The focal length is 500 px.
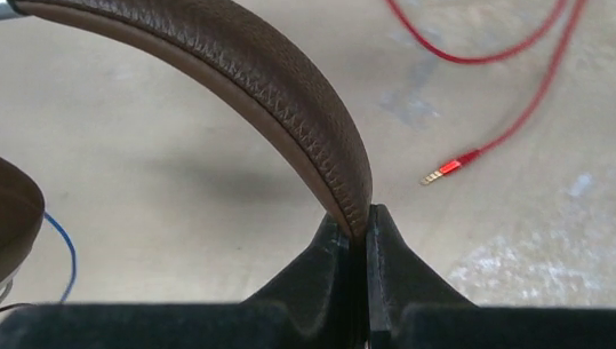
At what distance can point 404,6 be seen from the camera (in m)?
0.278

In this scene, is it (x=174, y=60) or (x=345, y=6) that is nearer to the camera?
(x=174, y=60)

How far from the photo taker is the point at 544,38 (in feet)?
0.870

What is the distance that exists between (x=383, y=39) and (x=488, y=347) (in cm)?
26.8

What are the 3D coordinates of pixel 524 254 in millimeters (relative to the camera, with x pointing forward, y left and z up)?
(285, -129, -48)

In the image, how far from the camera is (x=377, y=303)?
0.078 metres

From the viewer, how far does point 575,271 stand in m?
0.280

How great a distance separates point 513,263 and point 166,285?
21.8cm

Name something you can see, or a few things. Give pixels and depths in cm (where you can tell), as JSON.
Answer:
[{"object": "red cable", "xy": [545, 30]}, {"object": "brown headphones", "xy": [237, 52], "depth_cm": 10.6}]

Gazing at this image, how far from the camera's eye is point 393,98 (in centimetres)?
28.7

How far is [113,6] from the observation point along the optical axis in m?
0.104

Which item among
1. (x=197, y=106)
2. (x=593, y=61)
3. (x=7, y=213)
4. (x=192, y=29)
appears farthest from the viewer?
(x=197, y=106)

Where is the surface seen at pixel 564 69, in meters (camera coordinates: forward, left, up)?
(0.265, -0.145, 0.060)

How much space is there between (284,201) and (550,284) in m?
0.168

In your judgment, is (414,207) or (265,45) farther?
(414,207)

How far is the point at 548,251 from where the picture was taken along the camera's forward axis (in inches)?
11.08

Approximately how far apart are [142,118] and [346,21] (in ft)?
0.457

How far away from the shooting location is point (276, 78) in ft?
0.355
